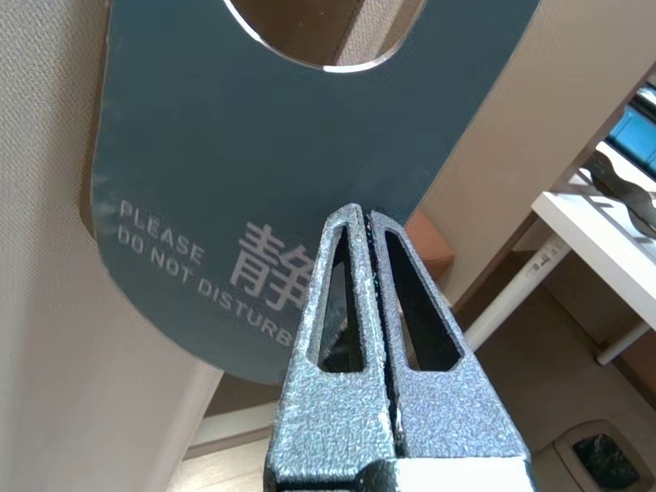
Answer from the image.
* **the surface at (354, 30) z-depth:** 17.9 centimeters
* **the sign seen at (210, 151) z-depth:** 12.9 centimeters
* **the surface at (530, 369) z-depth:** 166.9 centimeters
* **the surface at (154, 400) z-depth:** 33.3 centimeters
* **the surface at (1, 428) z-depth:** 29.3 centimeters
